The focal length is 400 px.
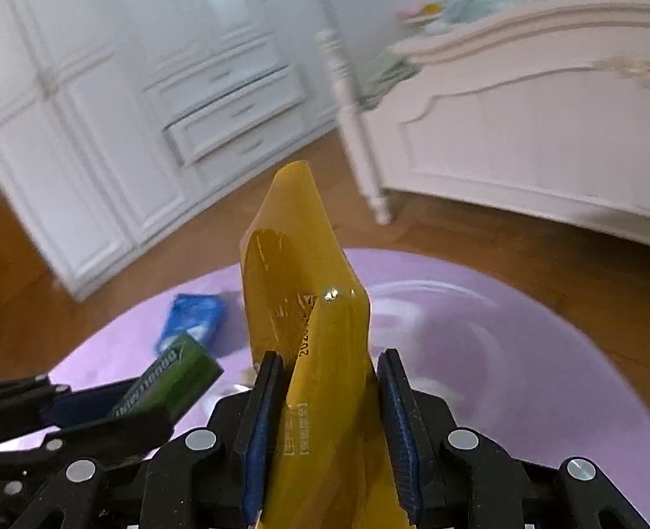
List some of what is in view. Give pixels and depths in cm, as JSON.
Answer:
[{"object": "yellow wrapper", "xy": [316, 396], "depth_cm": 9.4}, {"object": "gum box", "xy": [175, 373], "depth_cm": 15.5}, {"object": "white wardrobe", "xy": [98, 67], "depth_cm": 157.4}, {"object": "table", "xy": [548, 389], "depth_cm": 19.0}]

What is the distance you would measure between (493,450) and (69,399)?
0.580 feet

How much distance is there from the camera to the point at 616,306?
0.810m

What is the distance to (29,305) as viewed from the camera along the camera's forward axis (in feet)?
6.896

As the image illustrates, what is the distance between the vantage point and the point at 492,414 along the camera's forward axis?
0.195 m

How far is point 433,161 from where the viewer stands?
1134 millimetres

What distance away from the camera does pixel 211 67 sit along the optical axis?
1.984 metres

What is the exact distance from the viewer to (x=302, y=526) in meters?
0.082

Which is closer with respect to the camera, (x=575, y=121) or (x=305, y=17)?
(x=575, y=121)

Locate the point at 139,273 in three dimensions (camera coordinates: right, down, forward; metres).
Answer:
(-0.927, 0.044, 1.832)

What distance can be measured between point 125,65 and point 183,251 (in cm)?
102.9

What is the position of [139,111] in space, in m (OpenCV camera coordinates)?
(-0.961, -0.798, 1.791)

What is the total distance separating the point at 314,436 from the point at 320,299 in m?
0.037

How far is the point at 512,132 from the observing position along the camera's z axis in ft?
2.861

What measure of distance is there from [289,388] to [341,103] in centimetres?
123.9

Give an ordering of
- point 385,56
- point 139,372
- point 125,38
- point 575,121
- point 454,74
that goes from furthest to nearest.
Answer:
point 125,38, point 385,56, point 454,74, point 575,121, point 139,372

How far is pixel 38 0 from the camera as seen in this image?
1.230m

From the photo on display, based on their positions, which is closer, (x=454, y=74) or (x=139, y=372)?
(x=139, y=372)
